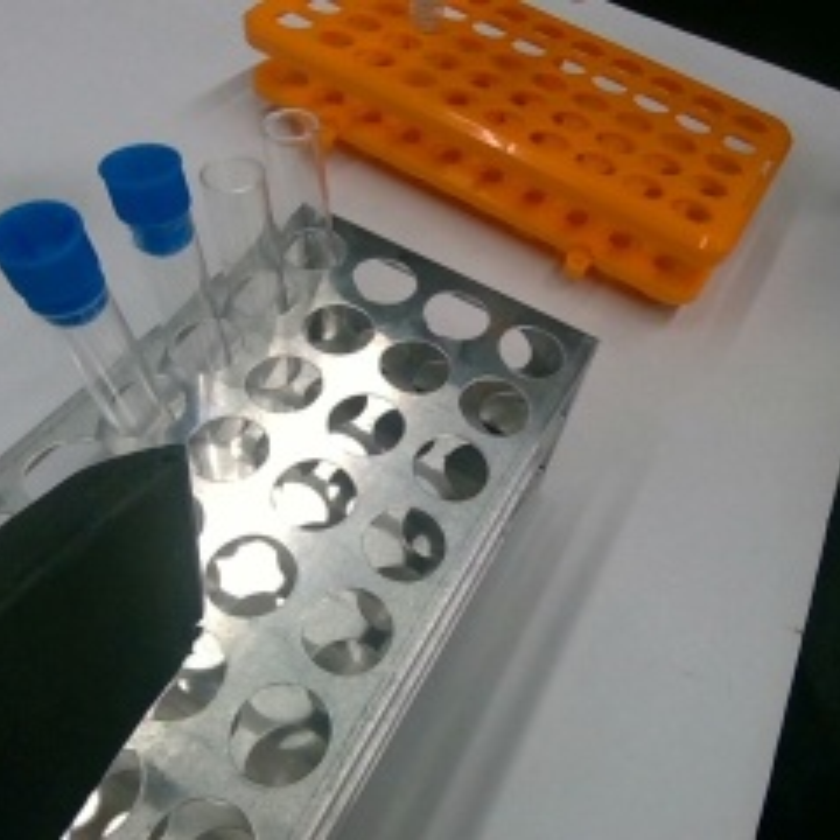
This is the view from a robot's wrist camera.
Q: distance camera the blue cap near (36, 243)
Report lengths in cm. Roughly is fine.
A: 13cm.
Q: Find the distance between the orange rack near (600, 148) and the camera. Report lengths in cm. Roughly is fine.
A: 33cm.
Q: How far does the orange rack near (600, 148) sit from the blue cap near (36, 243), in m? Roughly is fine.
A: 0.25m.
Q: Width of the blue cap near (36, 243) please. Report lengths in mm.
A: 15mm.
